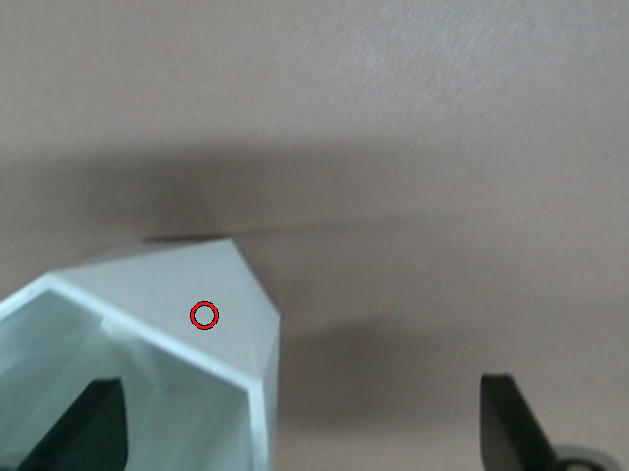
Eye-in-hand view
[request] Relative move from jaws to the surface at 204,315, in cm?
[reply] 2.7 cm to the left, 1.9 cm up, 0.5 cm forward
